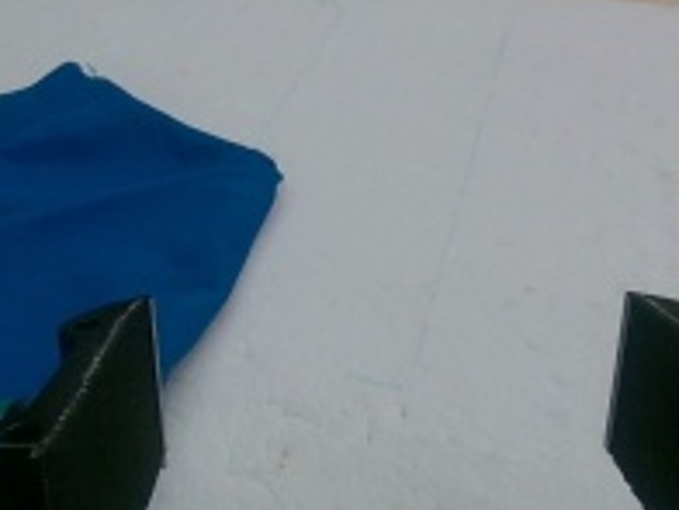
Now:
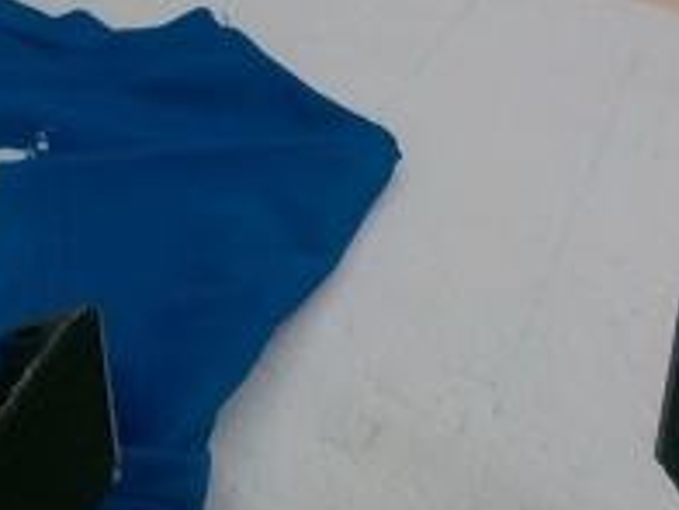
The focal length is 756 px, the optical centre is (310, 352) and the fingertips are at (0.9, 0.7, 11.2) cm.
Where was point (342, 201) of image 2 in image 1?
[227, 231]
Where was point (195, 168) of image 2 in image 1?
[77, 223]
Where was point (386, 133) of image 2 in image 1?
[264, 157]
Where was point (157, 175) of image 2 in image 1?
[40, 236]
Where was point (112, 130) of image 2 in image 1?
out of view
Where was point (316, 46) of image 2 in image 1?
[187, 82]
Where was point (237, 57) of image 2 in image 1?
[108, 105]
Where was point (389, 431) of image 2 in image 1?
[299, 452]
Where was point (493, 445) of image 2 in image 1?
[404, 447]
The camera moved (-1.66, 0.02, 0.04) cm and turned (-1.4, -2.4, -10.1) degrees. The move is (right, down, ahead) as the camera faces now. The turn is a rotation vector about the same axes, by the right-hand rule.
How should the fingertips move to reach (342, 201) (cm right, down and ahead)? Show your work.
Same point in image 1: (227, 231)
Lens distortion: small
With the camera's turn undone = (227, 231) rotated by (1.4, 2.4, 10.1) degrees = (283, 203)
Disparity in x = 283 - 342 = -59 px
Pixels from centre = 283 - 310 = -27 px
Depth = (focal length * move right - pixels from centre * move ahead) / disparity = (756 * (-1.66) - (-27) * 0.04) / (-59) = (-1254.96 - (-1.08)) / (-59) = -1253.88 / (-59) = 21.3 cm
Right of the camera = (x - centre x) * depth / focal length = (342 - 310) * 21.3 / 756 = 0.9 cm
Down from the camera = (y - centre y) * depth / focal length = (201 - 352) * 21.3 / 756 = -4.3 cm
From the fingertips = (right, down, depth) - fingertips = (0.9, -4.3, 21.3) - (0.9, 0.7, 11.2) = (0.0, -5.0, 10.1) cm
Would closing now pinch that exact spot? no
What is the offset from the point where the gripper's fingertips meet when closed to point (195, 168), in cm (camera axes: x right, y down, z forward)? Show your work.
Same point in image 1: (77, 223)
Lens distortion: small
With the camera's turn undone = (77, 223) rotated by (1.4, 2.4, 10.1) degrees = (138, 170)
Disparity in x = 138 - 195 = -57 px
Pixels from centre = 138 - 310 = -172 px
Depth = (focal length * move right - pixels from centre * move ahead) / disparity = (756 * (-1.66) - (-172) * 0.04) / (-57) = (-1254.96 - (-6.88)) / (-57) = -1248.08 / (-57) = 21.9 cm
Right of the camera = (x - centre x) * depth / focal length = (195 - 310) * 21.9 / 756 = -3.3 cm
Down from the camera = (y - centre y) * depth / focal length = (168 - 352) * 21.9 / 756 = -5.3 cm
From the fingertips = (right, down, depth) - fingertips = (-3.3, -5.3, 21.9) - (0.9, 0.7, 11.2) = (-4.2, -6.0, 10.7) cm
Would closing now pinch that exact spot? no
